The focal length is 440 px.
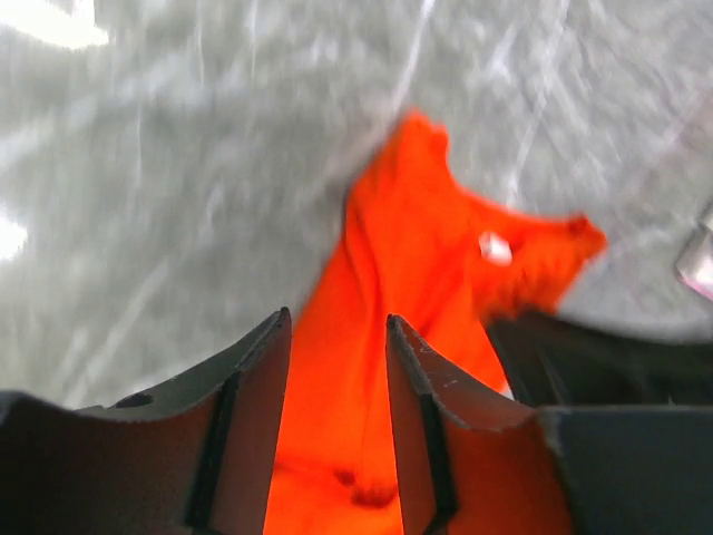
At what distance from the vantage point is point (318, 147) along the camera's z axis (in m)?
0.23

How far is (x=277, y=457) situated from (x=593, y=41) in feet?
1.13

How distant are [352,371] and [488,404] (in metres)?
0.20

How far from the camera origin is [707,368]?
0.18m

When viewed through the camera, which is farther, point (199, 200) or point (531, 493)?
point (199, 200)

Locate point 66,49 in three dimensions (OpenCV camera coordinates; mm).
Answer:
(-112, -86, 167)

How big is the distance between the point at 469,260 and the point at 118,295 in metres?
0.20

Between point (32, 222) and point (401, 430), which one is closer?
point (401, 430)

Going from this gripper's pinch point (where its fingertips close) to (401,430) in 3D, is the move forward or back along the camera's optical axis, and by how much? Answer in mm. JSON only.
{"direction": "back", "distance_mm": 51}

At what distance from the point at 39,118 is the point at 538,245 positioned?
30.6 centimetres

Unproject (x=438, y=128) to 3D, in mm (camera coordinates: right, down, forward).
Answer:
(48, -82, 252)

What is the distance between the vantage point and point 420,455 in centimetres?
7.2

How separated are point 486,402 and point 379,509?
278 millimetres

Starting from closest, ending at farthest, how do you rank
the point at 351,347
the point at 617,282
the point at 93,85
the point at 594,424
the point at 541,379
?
the point at 594,424
the point at 93,85
the point at 541,379
the point at 351,347
the point at 617,282

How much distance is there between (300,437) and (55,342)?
5.76 inches

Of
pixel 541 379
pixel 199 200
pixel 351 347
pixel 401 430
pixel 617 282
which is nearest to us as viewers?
pixel 401 430

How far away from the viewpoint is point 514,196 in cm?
31.0

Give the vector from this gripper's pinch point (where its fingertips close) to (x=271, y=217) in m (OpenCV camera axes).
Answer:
(-0.038, -0.045, 0.082)

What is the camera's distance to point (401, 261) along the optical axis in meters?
0.26

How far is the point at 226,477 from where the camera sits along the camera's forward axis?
0.08m

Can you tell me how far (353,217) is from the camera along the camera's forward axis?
24.6cm

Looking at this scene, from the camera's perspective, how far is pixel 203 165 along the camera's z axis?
206mm

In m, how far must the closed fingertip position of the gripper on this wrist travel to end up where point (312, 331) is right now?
0.11

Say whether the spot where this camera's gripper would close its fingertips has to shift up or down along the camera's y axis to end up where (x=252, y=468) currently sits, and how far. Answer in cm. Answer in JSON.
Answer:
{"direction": "down", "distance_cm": 2.7}

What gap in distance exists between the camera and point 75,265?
0.20 meters

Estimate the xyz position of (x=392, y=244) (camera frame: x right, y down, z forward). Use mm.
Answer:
(22, -15, 253)

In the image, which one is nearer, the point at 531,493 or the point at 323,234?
the point at 531,493
